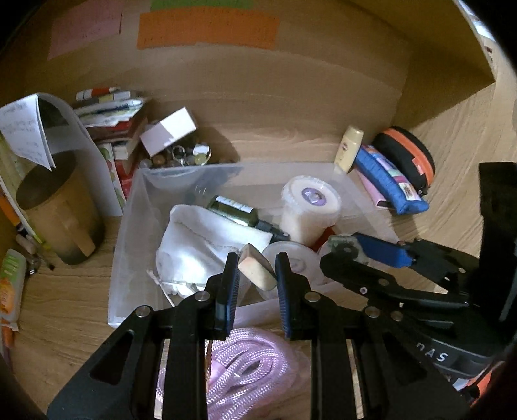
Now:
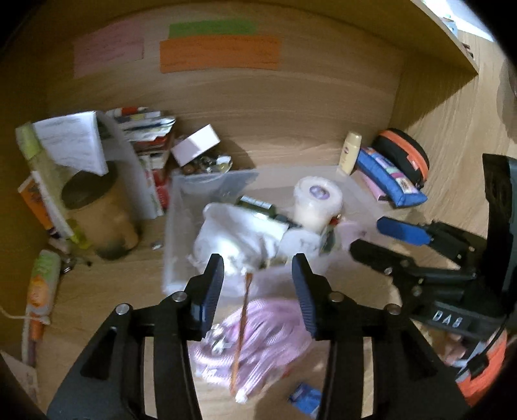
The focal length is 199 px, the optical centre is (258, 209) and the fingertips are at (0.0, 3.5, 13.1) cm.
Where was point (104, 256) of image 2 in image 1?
[65, 260]
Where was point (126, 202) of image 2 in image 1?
[87, 198]
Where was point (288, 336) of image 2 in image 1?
[268, 373]
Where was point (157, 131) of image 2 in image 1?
[122, 114]
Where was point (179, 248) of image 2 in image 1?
[139, 259]
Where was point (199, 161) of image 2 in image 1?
[171, 151]
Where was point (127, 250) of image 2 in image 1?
[86, 255]
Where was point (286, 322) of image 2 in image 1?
[265, 358]
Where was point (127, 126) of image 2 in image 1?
[93, 110]
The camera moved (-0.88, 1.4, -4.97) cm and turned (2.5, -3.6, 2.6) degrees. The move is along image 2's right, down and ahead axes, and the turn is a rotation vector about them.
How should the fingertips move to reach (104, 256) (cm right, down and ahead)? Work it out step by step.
Same point in image 1: (65, 260)
Lens distortion: too large to triangulate
Estimated depth ≈ 21.2 cm
Right of the camera ≈ -21.7 cm
Down from the camera ≈ 6.7 cm
Offset = (right, down, depth) - fingertips = (-21.7, 6.7, 21.2) - (0.0, 3.5, 13.1) = (-21.7, 3.2, 8.1) cm
Between the fingers? no
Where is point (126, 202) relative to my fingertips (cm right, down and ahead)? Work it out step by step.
Same point in image 1: (87, 198)
Lens distortion: too large to triangulate
Estimated depth ≈ 21.5 cm
Right of the camera ≈ -16.9 cm
Down from the camera ≈ -0.8 cm
Offset = (right, down, depth) - fingertips = (-16.9, -0.8, 21.5) - (0.0, 3.5, 13.1) = (-16.9, -4.3, 8.4) cm
Between the fingers? no
